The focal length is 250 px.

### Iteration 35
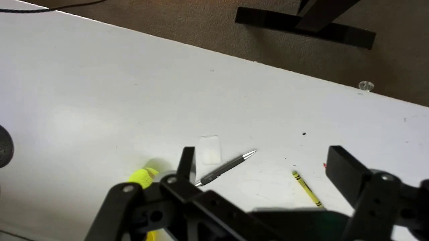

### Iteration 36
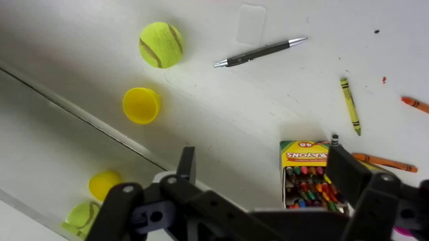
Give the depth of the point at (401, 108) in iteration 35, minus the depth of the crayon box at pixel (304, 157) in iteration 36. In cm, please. 7.2 cm
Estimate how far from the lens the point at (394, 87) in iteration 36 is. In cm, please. approx. 33.4 cm
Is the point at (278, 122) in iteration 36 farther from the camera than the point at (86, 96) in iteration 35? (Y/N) N
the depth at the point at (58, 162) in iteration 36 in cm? approx. 50.5 cm
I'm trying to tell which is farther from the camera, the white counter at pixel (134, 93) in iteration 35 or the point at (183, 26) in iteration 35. the point at (183, 26) in iteration 35
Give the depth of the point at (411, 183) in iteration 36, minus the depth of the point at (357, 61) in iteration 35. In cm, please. -77.1 cm
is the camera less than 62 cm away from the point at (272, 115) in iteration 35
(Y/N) Y
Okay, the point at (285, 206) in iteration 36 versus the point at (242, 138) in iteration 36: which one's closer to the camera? the point at (285, 206) in iteration 36
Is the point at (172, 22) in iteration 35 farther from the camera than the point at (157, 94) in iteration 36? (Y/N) Y
